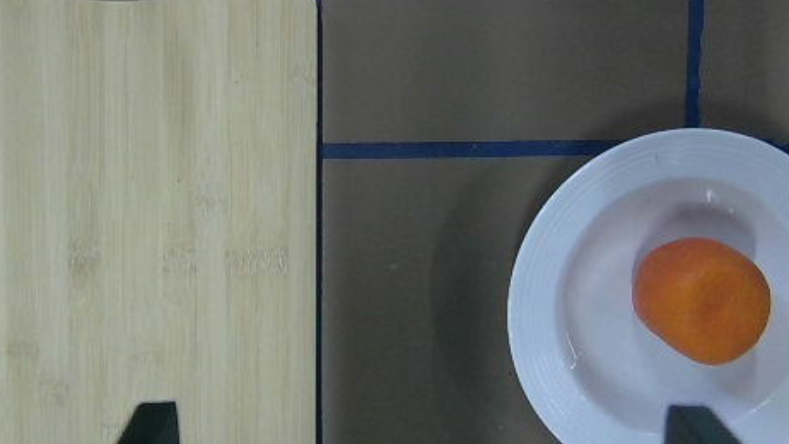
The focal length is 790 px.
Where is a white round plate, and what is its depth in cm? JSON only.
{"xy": [600, 378], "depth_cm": 50.3}
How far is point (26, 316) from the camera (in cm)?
48.1
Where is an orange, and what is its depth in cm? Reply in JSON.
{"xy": [699, 292], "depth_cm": 44.4}
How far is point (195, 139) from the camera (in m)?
0.48
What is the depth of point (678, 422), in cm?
14.1
